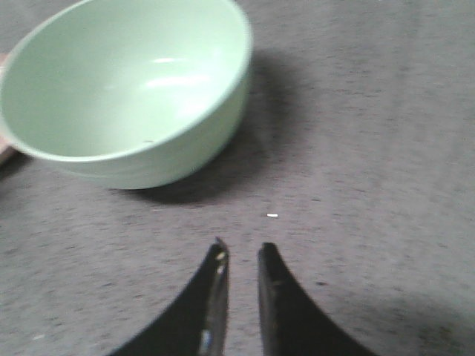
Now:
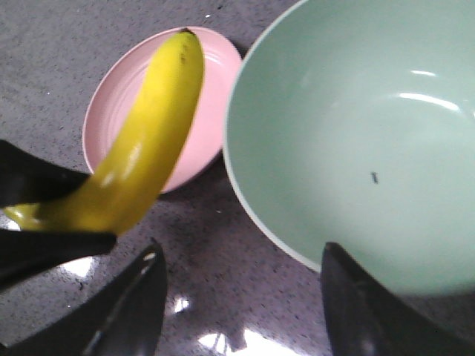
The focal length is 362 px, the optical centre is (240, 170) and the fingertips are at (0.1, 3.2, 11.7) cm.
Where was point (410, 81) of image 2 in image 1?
[160, 67]
